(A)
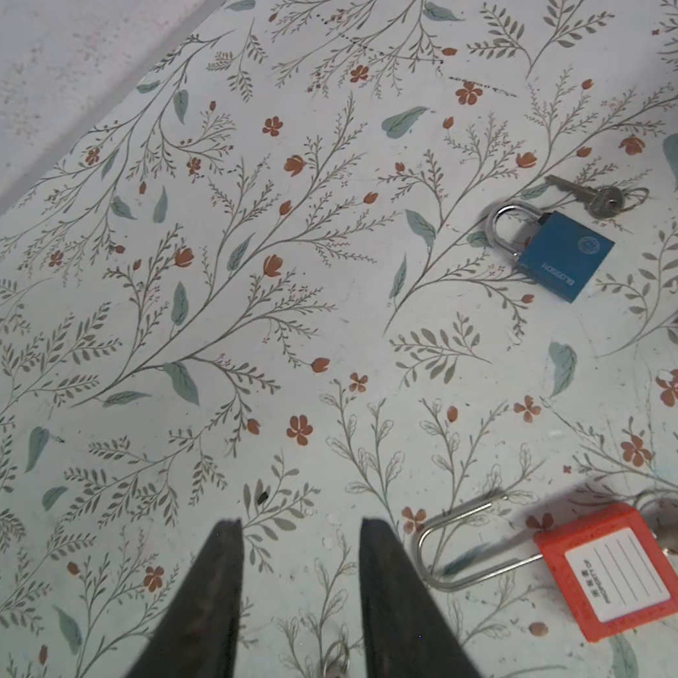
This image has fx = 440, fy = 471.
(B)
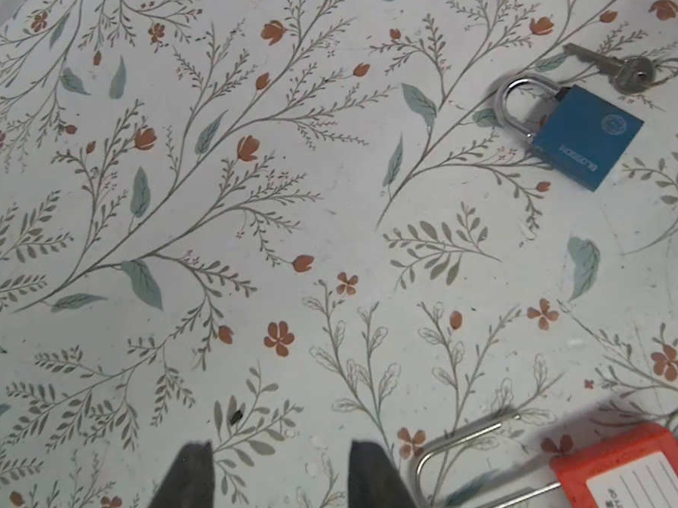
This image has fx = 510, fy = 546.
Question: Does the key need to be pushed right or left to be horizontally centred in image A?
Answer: Left.

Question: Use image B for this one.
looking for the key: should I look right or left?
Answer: Right.

